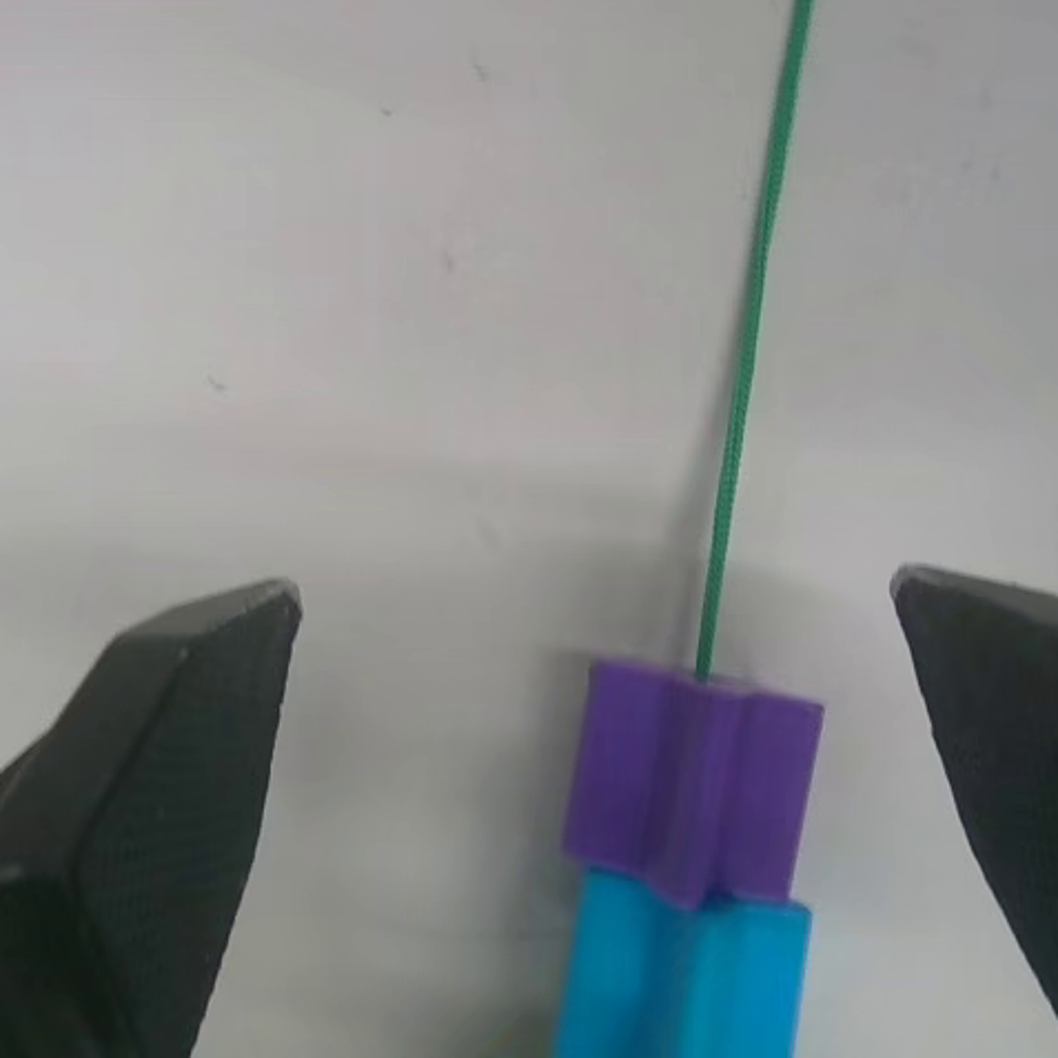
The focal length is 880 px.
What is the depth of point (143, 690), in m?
0.07
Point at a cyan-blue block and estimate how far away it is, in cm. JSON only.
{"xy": [668, 981], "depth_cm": 11.1}
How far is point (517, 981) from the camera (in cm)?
13.2
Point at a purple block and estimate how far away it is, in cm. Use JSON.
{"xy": [693, 770], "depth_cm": 11.2}
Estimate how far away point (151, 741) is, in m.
0.07
